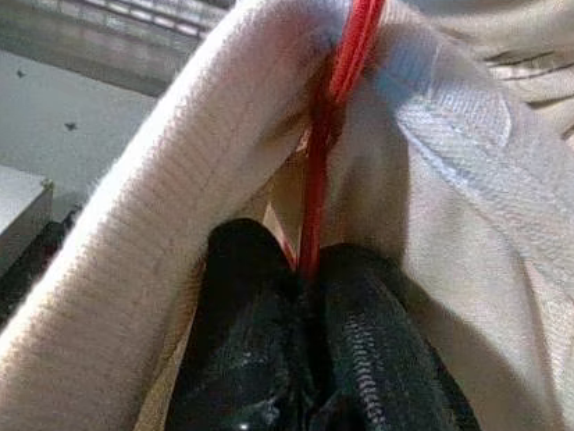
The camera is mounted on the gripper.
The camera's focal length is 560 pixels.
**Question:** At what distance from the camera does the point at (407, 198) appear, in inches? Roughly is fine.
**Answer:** 4 inches

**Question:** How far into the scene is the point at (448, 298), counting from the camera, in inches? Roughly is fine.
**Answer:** 4 inches

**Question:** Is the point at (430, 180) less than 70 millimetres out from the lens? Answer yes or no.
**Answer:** no

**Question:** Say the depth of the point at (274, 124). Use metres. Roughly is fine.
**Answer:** 0.08 metres

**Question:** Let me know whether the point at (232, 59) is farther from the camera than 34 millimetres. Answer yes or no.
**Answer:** yes

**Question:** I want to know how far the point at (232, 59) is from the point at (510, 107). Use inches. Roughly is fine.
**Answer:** 2 inches

